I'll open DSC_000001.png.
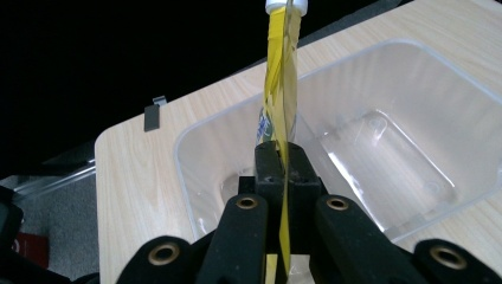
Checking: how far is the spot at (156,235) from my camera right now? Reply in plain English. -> 273 mm from the camera.
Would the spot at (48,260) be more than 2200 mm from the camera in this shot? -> No
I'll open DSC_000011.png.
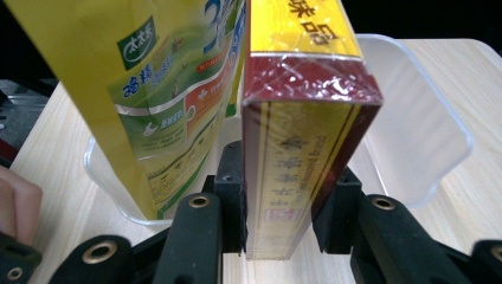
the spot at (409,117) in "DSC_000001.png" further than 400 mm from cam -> No
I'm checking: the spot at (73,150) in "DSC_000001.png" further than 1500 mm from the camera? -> No
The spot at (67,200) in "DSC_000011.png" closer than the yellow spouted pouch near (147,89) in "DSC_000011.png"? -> No
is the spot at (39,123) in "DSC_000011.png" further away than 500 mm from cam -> No
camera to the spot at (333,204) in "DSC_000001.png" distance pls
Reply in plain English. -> Roughly 70 mm.
